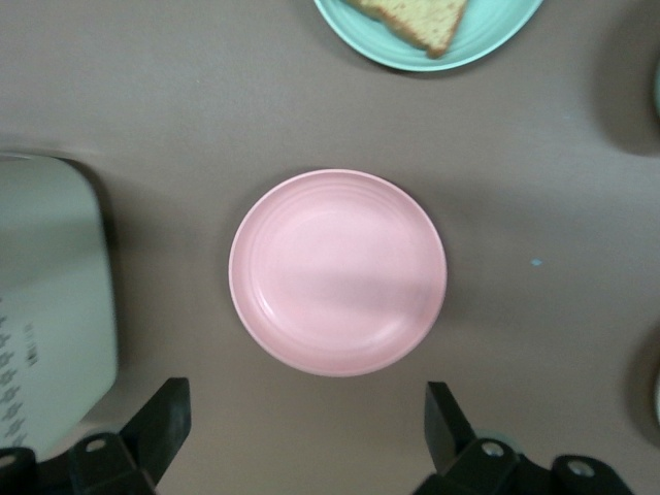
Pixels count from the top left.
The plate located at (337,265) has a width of 8.0 inches.
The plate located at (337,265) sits 15.3 inches from the camera.
